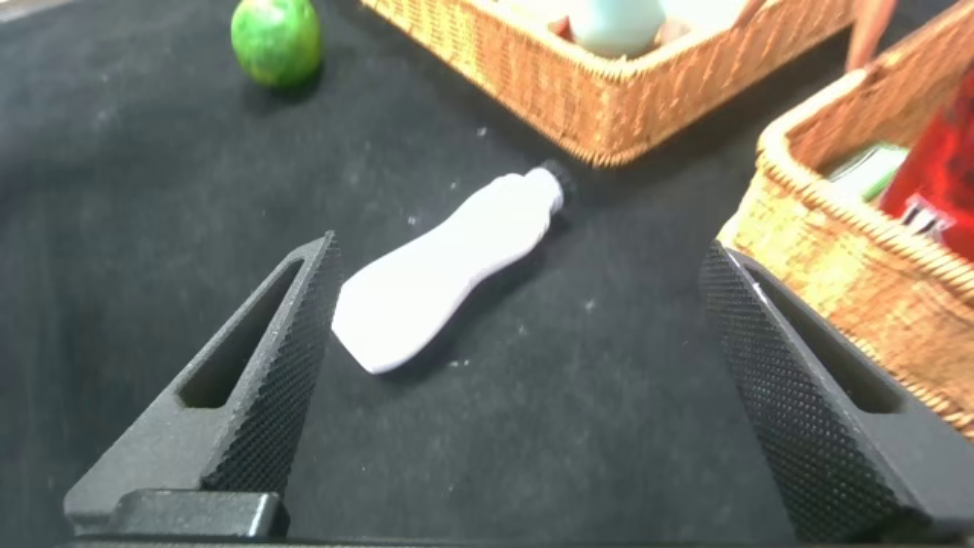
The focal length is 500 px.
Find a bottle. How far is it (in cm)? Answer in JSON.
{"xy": [442, 274], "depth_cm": 23.9}
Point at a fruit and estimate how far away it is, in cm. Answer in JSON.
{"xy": [274, 37], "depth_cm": 36.0}
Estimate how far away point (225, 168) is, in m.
0.347
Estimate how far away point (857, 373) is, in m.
0.087
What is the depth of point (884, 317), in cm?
20.6
